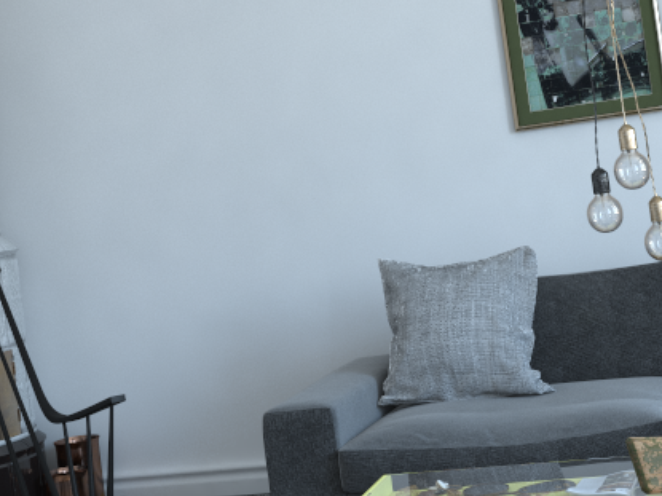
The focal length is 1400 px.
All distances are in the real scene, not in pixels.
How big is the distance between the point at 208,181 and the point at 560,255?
4.48 ft

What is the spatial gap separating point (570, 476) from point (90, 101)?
7.00m

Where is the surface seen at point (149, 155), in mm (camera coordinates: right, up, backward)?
(-703, 360, -5439)

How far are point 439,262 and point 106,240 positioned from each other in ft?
4.34

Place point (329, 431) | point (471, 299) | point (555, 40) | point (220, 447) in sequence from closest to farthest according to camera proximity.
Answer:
point (329, 431) < point (471, 299) < point (555, 40) < point (220, 447)

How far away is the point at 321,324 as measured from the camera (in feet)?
17.4

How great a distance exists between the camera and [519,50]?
5.00 metres

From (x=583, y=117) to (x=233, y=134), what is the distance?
132 cm

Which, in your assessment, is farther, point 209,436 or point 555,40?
point 209,436

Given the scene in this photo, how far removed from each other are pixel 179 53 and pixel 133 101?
26cm

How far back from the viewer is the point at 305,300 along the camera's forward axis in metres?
5.31

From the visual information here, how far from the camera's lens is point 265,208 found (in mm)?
5324

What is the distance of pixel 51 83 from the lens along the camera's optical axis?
5534mm

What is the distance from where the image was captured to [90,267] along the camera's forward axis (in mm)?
5542

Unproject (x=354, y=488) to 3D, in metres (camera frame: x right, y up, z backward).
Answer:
(0.07, -0.67, -4.06)

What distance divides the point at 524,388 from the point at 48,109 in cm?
229

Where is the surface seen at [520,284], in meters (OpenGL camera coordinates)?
(0.61, -0.12, -4.56)

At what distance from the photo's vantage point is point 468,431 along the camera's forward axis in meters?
4.05

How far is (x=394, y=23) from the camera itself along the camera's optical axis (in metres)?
5.13

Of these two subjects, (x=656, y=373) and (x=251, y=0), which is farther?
(x=251, y=0)

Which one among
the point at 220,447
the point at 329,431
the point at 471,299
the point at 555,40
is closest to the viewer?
the point at 329,431

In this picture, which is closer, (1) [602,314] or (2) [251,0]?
(1) [602,314]

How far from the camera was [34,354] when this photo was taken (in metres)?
5.64
